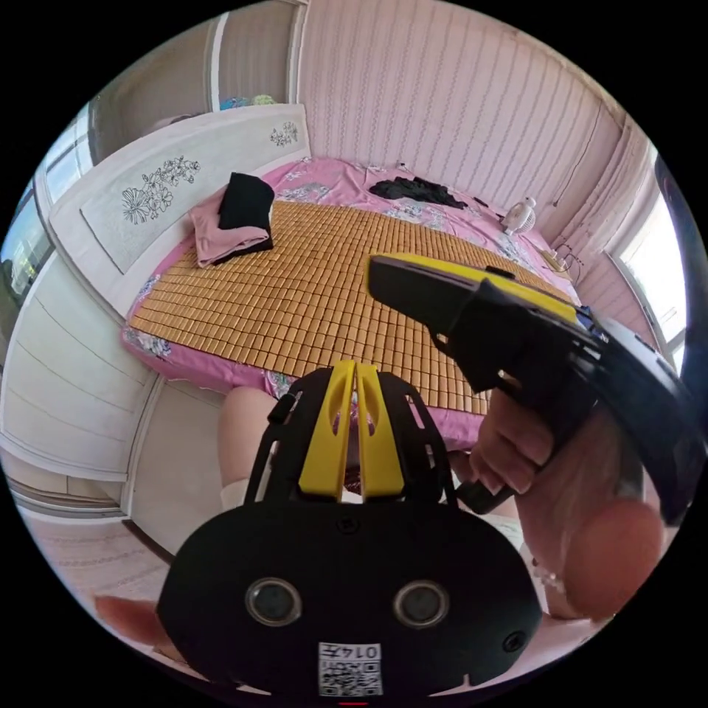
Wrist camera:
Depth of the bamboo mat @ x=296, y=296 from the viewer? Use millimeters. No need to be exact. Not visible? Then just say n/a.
718
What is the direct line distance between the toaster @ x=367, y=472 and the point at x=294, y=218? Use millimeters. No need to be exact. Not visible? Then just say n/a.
n/a
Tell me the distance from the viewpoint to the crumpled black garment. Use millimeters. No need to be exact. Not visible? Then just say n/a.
1298
